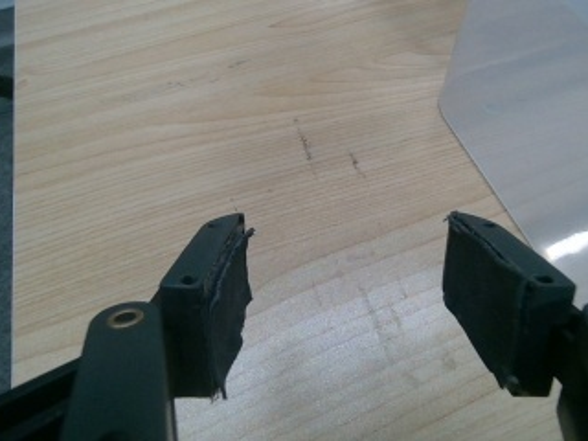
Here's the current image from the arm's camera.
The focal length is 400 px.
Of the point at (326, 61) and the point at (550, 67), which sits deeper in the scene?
The point at (326, 61).
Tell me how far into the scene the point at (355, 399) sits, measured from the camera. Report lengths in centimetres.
Roughly 15.1 cm.
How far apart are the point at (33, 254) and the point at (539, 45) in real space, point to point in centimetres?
Roughly 22.9 cm.
